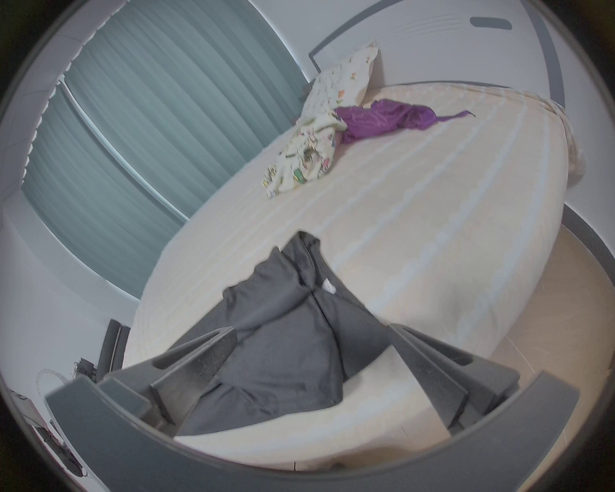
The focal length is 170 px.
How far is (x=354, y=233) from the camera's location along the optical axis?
229 mm

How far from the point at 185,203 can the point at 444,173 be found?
1.904m

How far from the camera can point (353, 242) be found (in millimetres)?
222

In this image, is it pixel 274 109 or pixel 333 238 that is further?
pixel 274 109

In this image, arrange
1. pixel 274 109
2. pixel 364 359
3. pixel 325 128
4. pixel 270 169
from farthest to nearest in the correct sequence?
pixel 274 109, pixel 270 169, pixel 325 128, pixel 364 359

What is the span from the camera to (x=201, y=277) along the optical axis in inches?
16.45

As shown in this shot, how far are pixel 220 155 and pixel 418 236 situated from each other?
1.694 m

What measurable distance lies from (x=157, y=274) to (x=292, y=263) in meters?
1.152

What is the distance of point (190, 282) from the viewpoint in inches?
17.58

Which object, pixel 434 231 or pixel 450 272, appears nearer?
pixel 450 272

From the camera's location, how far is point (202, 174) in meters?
1.345

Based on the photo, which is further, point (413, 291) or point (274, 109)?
point (274, 109)

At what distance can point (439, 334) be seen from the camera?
11.1 cm

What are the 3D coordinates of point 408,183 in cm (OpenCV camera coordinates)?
(15.9, -9.9, 22.7)

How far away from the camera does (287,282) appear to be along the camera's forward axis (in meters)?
0.226

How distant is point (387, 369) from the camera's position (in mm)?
118

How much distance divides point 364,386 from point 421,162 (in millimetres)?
333

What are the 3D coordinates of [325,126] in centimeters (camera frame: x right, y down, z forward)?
(4.3, -28.3, 34.1)

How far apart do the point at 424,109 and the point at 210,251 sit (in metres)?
0.712

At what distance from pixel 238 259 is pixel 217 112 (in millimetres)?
1533

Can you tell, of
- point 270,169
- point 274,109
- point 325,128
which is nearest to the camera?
point 325,128

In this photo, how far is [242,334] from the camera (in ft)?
0.693

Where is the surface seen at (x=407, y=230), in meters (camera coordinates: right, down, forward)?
(0.124, -0.019, 0.186)
